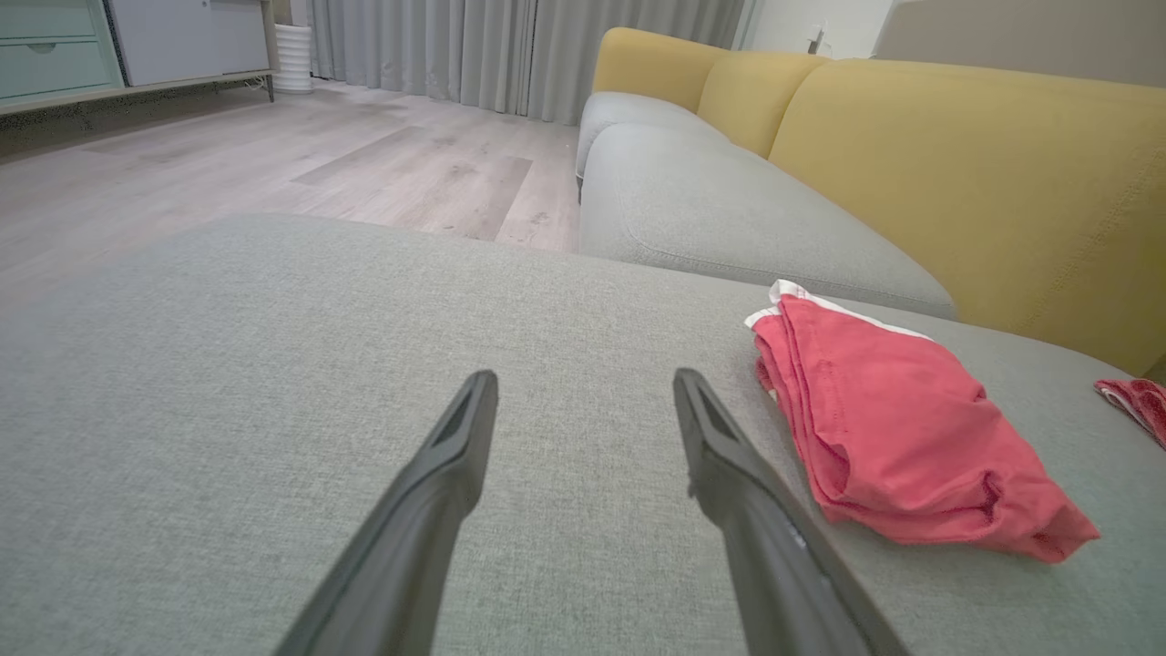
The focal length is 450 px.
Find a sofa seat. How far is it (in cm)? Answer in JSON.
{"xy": [694, 208], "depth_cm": 70.3}
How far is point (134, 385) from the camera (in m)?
0.213
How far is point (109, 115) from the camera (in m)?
1.761
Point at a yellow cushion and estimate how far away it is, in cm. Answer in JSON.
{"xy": [754, 78], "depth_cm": 176.5}
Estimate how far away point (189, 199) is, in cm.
123.7
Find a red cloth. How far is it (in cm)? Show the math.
Location: (925, 470)
Edge pixels: (780, 296), (979, 546)
Apparent size = √((979 - 780)² + (546 - 296)²) = 320 px
Actual size ≈ 15.8 cm
Distance from the camera = focal length × actual size / apparent size = 450 × 15.8 / 320 = 22.2 cm
